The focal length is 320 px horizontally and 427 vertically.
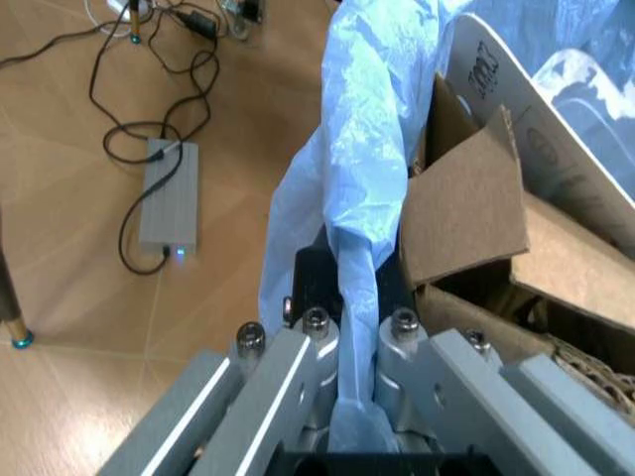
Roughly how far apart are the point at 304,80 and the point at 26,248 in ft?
3.09

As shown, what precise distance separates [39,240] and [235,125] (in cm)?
57.2

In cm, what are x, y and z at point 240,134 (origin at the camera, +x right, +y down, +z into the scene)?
(-24.2, -26.1, 105.2)

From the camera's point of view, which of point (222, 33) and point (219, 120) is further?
point (222, 33)

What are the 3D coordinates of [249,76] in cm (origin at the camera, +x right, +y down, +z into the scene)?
(-23.6, -44.6, 116.2)

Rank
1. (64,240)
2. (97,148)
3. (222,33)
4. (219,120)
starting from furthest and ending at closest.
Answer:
1. (222,33)
2. (219,120)
3. (97,148)
4. (64,240)

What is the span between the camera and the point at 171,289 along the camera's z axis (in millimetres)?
802

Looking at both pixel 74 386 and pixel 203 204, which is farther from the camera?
pixel 203 204

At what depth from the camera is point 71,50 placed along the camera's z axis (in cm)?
94.6

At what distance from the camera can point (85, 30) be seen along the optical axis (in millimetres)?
987

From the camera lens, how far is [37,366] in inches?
25.89

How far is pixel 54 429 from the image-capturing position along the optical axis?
2.066 feet

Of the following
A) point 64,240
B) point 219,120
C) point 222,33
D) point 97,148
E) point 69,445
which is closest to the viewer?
point 69,445

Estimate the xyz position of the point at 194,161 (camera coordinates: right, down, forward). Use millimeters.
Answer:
(-341, -170, 913)

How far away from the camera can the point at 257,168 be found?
102.7cm

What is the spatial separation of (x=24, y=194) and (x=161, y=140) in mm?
324

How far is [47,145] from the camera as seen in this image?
82.4 centimetres

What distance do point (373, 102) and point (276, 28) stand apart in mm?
1365

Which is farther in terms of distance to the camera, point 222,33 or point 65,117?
point 222,33

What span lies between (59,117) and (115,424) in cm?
63.6

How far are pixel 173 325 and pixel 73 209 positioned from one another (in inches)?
13.05

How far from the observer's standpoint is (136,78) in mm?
990

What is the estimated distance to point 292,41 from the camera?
4.317ft
